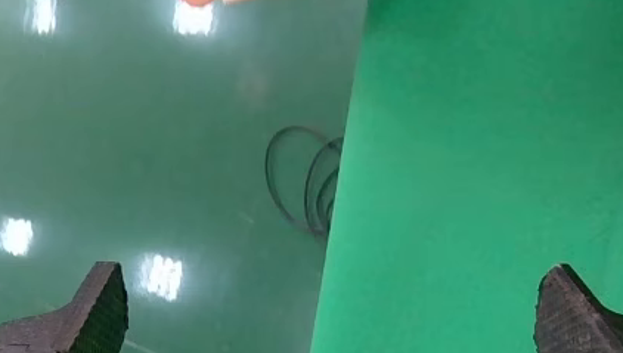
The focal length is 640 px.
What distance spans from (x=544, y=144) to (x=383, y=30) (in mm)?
102

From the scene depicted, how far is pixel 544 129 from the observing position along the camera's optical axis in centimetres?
29.5

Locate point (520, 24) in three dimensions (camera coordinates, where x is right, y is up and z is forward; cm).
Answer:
(9.5, 6.8, 30.4)

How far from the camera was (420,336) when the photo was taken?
1.048 feet

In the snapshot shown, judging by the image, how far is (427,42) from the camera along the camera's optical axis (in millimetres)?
329

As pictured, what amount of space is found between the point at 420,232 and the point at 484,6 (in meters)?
0.111

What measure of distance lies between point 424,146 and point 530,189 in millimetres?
56

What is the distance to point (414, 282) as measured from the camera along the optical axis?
324 millimetres

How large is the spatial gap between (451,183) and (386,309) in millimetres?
73

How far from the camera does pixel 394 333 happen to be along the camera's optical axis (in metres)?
0.327

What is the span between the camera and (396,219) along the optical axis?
33.1cm

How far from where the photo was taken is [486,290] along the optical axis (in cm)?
30.4

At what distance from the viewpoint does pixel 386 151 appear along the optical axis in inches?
13.26

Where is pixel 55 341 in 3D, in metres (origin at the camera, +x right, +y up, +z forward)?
(-0.048, -0.031, 0.117)

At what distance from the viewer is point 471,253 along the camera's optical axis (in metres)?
0.309

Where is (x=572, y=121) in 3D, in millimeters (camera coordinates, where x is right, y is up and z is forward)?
(114, 23, 289)

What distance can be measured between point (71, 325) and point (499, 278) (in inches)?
8.82

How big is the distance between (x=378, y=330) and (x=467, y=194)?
8.4cm
